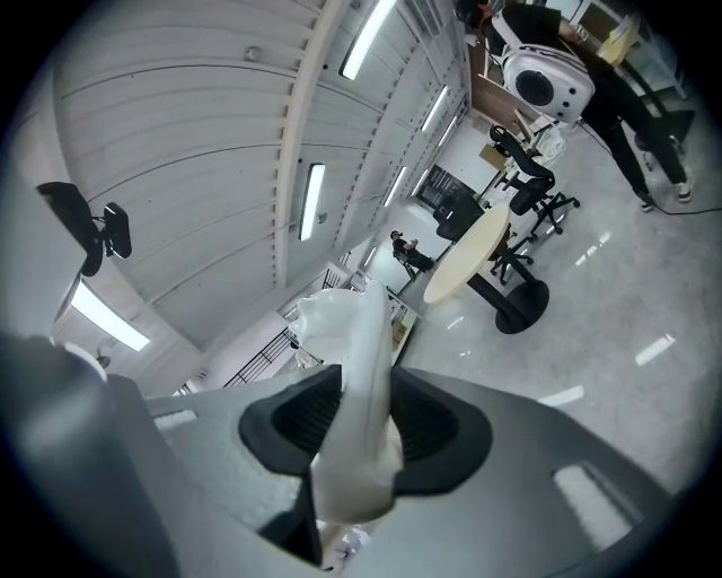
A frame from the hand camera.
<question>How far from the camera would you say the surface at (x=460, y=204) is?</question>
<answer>It's about 1350 millimetres away.</answer>
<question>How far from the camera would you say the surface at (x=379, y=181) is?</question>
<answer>It's about 3918 millimetres away.</answer>
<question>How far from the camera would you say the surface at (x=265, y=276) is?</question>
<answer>It's about 2694 millimetres away.</answer>
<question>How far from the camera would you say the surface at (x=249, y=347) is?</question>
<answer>It's about 6181 millimetres away.</answer>
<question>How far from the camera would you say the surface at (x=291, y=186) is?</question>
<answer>It's about 1717 millimetres away.</answer>
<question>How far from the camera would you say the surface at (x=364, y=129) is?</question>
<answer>It's about 2180 millimetres away.</answer>
